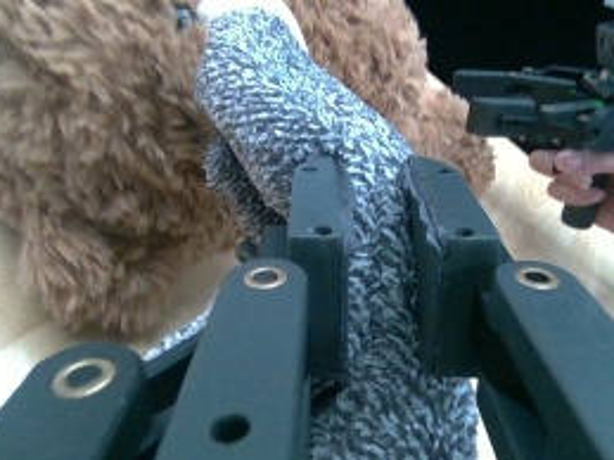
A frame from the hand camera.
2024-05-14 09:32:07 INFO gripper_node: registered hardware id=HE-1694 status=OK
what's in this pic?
A dark gripper is closing around a speckled grey fuzzy fabric item next to a brown plush toy, with a hand holding another gripper at the right.
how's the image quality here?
It's a bit soft and low-res, but bright enough to make out the main objects.
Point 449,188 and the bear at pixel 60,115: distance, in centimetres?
approximately 11.8cm
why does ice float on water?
Ice is less dense than liquid water because its molecules are spaced further apart in the crystal.
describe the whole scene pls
Dark gripper jaws in the foreground straddle a fuzzy grey and white fabric item that lies against a curly brown plush toy on a light wood-look surface. At the right, a person's hand is holding a second dark gripper. The top right background is black.
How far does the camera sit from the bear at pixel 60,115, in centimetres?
approximately 15.4cm
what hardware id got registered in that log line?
HE-1694
